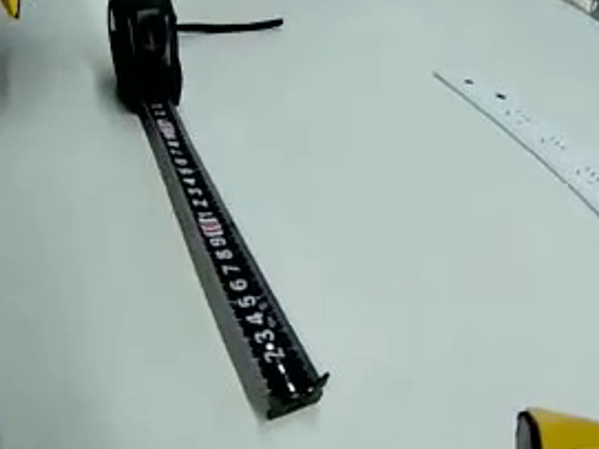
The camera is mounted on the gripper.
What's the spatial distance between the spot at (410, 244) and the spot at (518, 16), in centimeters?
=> 56.7 cm
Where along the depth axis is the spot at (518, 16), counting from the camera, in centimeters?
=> 62.0 cm
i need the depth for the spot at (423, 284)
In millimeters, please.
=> 237 mm
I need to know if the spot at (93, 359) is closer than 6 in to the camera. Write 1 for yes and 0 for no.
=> 0
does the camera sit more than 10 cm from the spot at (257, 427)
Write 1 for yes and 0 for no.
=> 1
